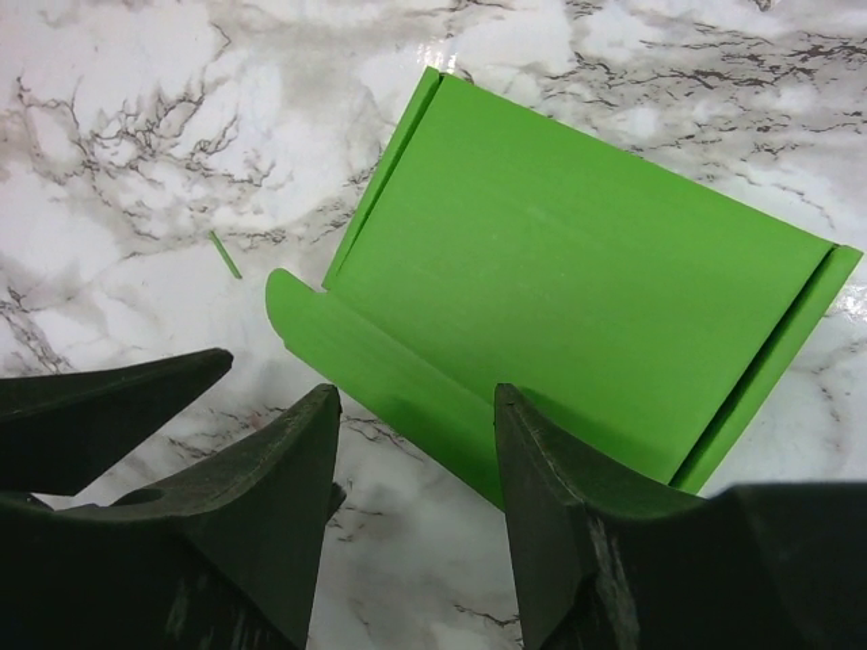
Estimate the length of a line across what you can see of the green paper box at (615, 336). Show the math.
Physical span ~ 12.6 cm
Edges: (376, 172), (745, 425)
Span in the image = sqrt((745 - 376)**2 + (425 - 172)**2) = 447 px
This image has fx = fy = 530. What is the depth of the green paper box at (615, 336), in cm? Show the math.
Depth = focal length * physical span / span in the image = 530 * 12.6 / 447 = 14.9 cm
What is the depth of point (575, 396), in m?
0.143
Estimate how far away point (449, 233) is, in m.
0.160
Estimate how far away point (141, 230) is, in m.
0.256
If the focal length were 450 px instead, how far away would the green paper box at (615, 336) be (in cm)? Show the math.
Depth = focal length * physical span / span in the image = 450 * 12.6 / 447 = 12.7 cm
